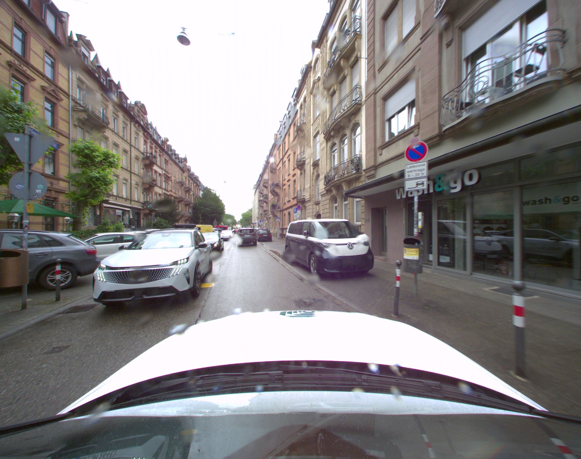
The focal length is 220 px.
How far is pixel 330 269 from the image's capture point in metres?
6.45

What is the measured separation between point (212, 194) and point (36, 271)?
6211cm

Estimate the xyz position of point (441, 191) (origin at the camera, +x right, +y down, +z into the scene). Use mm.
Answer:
(4499, -1121, 6660)

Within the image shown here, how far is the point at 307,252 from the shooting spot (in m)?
7.50

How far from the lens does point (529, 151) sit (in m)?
4.54

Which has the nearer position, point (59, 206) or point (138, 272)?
point (138, 272)

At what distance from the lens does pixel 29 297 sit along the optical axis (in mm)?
4514

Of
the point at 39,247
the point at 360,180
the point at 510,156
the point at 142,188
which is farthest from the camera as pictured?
the point at 142,188

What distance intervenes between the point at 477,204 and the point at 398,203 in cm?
332

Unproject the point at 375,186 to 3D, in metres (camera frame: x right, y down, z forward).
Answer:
(3.01, -1.55, 8.15)

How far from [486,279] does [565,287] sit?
123 centimetres

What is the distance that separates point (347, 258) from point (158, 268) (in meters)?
4.81

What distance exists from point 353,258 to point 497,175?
4.28 metres

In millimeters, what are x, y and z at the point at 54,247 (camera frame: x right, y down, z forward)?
(-6390, 521, 5792)

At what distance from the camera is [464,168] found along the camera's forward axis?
578cm

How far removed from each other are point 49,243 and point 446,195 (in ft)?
36.7

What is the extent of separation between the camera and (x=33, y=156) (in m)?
4.54

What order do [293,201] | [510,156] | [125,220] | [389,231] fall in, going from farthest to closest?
1. [125,220]
2. [293,201]
3. [389,231]
4. [510,156]

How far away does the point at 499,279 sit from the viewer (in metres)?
5.17

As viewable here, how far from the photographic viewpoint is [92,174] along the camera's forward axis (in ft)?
46.3

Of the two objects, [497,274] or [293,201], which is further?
[293,201]

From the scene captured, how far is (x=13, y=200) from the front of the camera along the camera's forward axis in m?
12.0

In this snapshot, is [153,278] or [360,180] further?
[360,180]
